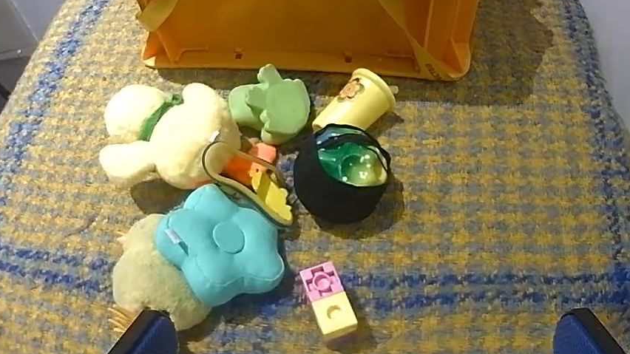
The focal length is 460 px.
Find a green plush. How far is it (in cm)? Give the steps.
Location: (273, 106)
Edge pixels: (254, 128), (286, 78)
Size in the image = √((286 − 254)² + (128 − 78)²) = 59 px
Real size ≈ 4.2 cm
Depth = focal length × real size / size in the image = 460 × 4.2 / 59 = 32.7 cm
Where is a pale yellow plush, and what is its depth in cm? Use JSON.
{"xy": [171, 153], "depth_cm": 27.4}
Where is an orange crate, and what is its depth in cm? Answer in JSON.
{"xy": [314, 13], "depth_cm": 33.4}
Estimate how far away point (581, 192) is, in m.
0.305
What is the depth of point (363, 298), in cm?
27.1
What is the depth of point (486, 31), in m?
0.394
